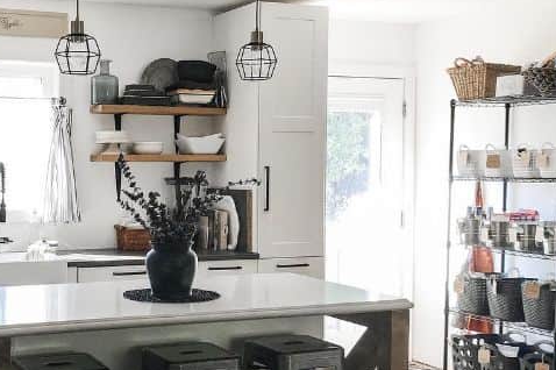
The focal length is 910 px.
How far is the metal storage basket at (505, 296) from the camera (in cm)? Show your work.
Endpoints: (504, 276), (504, 322)
True size ≈ 26.0 cm
Apparent size = 322 - 276 = 46 px
Distance = focal length · true size / apparent size = 910 · 26.0 / 46 = 514.3 cm
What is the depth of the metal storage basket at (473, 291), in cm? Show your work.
Endpoints: (473, 274), (473, 314)
True size ≈ 23.9 cm
Apparent size = 314 - 274 = 40 px
Distance = focal length · true size / apparent size = 910 · 23.9 / 40 = 543.7 cm
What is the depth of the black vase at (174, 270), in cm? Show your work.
Endpoints: (173, 240), (173, 301)
True size ≈ 22.8 cm
Apparent size = 301 - 240 = 61 px
Distance = focal length · true size / apparent size = 910 · 22.8 / 61 = 340.1 cm
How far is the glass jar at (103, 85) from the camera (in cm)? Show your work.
Endpoints: (103, 59), (105, 104)
True size ≈ 27.4 cm
Apparent size = √((105 - 103)² + (104 - 59)²) = 45 px
Distance = focal length · true size / apparent size = 910 · 27.4 / 45 = 554.1 cm
